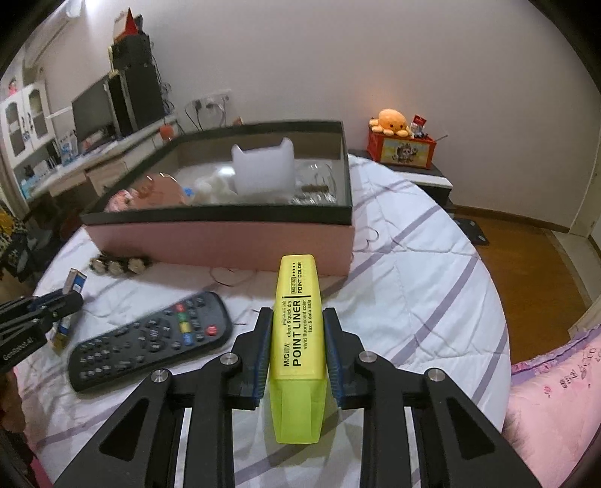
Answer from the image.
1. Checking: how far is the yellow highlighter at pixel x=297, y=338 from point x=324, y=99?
Approximately 1.26 meters.
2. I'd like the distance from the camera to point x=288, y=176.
Approximately 0.18 meters.
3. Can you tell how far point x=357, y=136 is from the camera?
1.13 meters, roughly.
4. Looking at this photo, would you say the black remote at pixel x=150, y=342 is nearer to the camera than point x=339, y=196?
yes
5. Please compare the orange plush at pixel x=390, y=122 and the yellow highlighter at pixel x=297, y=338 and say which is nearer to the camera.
I'd say the yellow highlighter.
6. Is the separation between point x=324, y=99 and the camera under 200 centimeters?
yes
